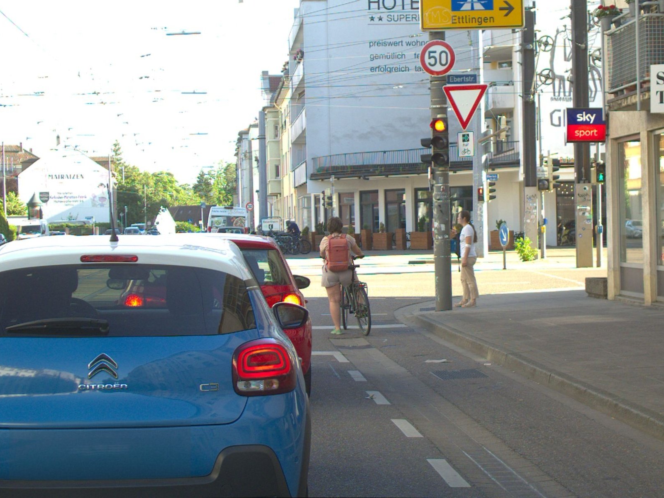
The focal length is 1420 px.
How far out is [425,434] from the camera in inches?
418

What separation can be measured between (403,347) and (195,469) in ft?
42.7

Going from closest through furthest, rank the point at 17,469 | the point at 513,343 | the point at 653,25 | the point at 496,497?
the point at 17,469, the point at 496,497, the point at 513,343, the point at 653,25

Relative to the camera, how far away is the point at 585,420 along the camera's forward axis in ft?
36.5

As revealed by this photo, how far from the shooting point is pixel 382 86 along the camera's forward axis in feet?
243

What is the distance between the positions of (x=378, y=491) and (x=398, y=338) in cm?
1126

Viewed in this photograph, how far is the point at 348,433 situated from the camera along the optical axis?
1064cm

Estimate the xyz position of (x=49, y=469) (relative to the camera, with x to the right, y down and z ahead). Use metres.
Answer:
(-1.10, 0.85, 5.51)

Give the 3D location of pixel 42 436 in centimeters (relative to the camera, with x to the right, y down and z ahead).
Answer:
(-113, 73, 554)

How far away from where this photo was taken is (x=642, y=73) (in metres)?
19.9

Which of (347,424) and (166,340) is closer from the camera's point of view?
(166,340)

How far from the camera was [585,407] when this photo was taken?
11.7m

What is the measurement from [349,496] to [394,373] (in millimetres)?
7209

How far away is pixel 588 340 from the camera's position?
16.5m

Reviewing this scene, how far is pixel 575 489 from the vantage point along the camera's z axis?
27.4ft

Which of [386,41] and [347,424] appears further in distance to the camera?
[386,41]

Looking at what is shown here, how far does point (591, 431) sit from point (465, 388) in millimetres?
3049

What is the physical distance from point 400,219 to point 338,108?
6.80 m

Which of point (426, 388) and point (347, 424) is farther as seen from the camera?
point (426, 388)

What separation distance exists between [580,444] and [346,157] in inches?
2532

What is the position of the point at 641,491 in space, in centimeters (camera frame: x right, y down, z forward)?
(177, 138, 817)

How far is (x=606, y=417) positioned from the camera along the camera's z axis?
1120 centimetres

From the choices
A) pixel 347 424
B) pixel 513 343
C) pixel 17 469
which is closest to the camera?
pixel 17 469
